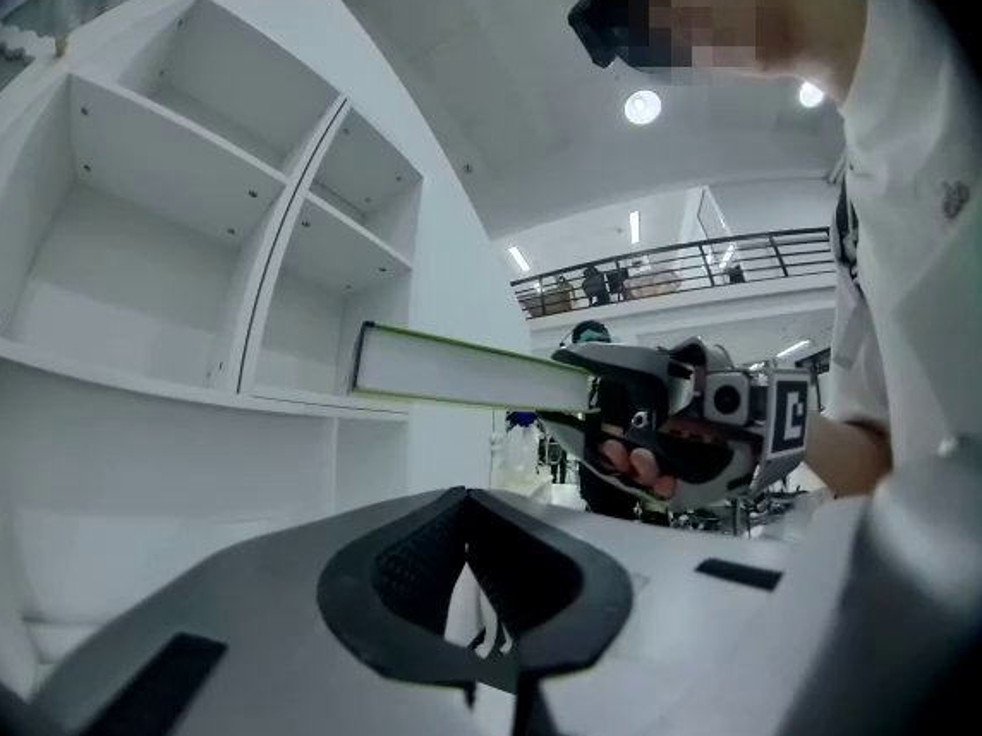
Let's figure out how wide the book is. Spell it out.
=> Three centimetres
